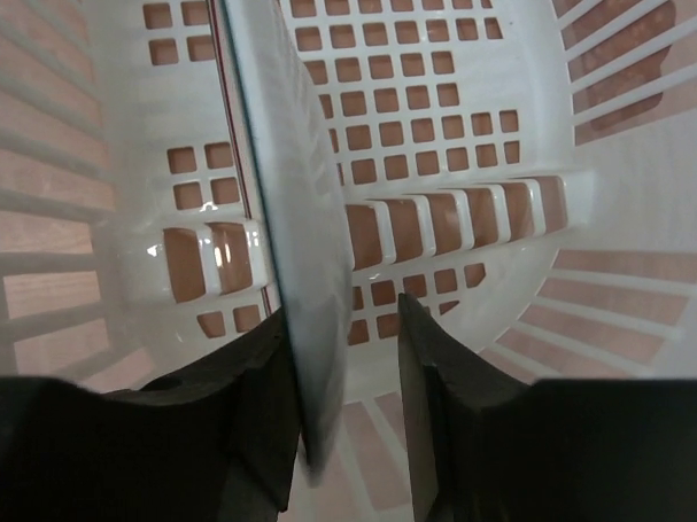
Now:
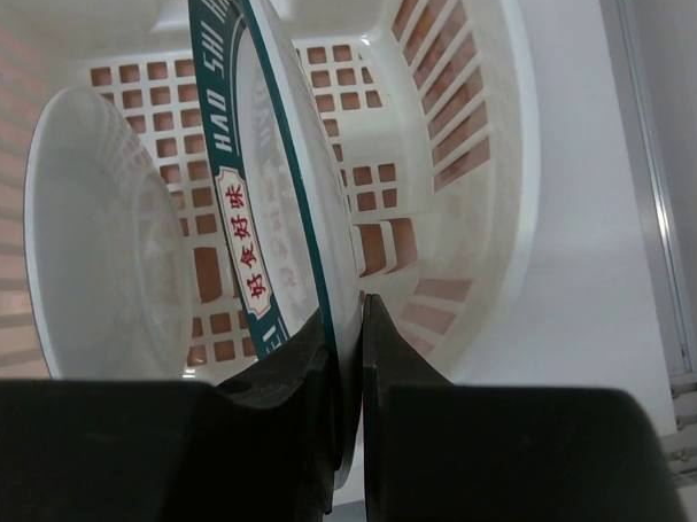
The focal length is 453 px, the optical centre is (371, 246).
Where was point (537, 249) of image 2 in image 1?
hidden
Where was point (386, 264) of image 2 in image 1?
[534, 230]
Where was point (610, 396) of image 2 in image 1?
on the gripper
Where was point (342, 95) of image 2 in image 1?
[458, 22]
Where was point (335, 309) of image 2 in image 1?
moved
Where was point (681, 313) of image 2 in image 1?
out of view
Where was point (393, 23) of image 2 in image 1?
out of view
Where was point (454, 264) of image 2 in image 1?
[640, 233]
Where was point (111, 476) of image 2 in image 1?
on the gripper
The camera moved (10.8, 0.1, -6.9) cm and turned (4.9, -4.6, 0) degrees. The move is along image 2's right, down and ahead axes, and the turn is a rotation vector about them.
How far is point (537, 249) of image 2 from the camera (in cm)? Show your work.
Same point in image 1: hidden, so can't triangulate
Depth ≈ 40.3 cm
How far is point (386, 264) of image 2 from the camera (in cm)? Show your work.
Same point in image 1: (534, 230)
Lens distortion: small
With the camera's turn undone = (534, 230) rotated by (-4.9, 4.6, 0) degrees = (577, 269)
Parallax in x = 577 - 386 = 191 px
Pixels from centre = 577 - 371 = 206 px
Depth = (focal length * move right - pixels from centre * move ahead) / parallax = (453 * 10.8 - 206 * (-6.9)) / 191 = (4892.4 - (-1421.4)) / 191 = 6313.8 / 191 = 33.1 cm
